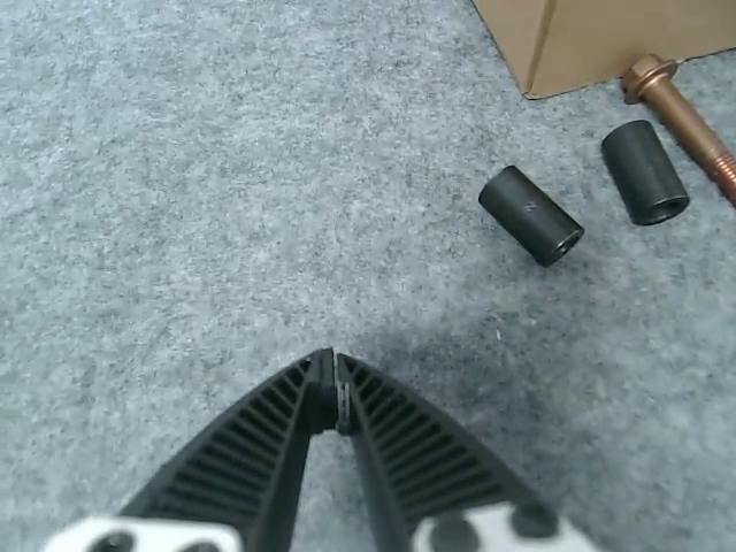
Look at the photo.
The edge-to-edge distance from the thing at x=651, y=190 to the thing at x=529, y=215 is 2.5 cm.
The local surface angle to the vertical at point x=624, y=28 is 1 degree.
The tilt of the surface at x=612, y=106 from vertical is 90 degrees.
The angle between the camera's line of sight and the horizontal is 65 degrees.
